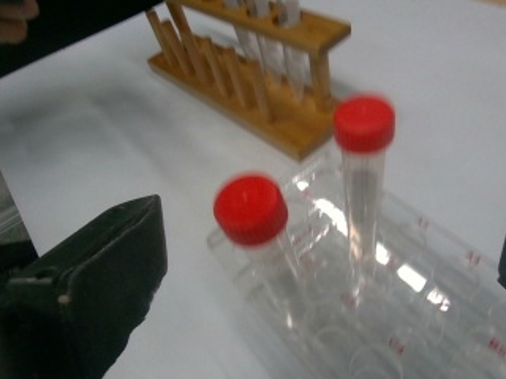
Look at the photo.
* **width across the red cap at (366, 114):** 2.0 cm
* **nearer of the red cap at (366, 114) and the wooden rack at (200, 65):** the red cap
